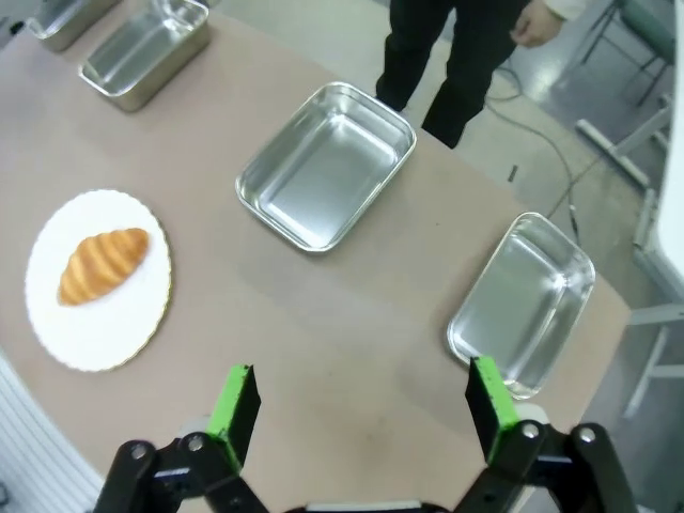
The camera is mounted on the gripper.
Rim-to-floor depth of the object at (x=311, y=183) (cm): 5.0 centimetres
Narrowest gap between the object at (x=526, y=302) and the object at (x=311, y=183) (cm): 14.2 centimetres
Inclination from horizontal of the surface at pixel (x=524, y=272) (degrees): 2°
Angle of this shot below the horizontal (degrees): 77°
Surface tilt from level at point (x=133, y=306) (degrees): 10°
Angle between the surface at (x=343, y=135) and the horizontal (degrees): 3°
